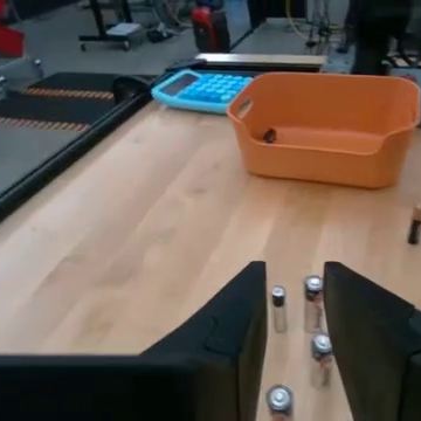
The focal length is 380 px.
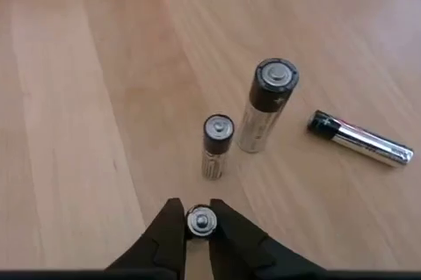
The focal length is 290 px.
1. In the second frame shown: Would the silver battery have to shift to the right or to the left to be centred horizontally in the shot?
left
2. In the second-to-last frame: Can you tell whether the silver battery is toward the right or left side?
right
